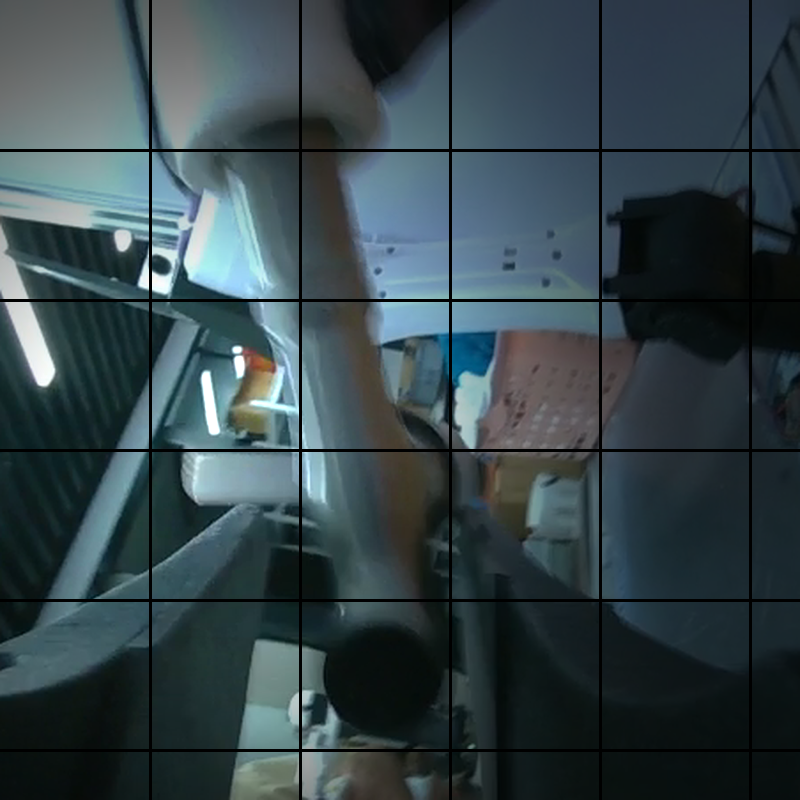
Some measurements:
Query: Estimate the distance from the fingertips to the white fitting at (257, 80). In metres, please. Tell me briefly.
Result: About 0.080 m straight-line.
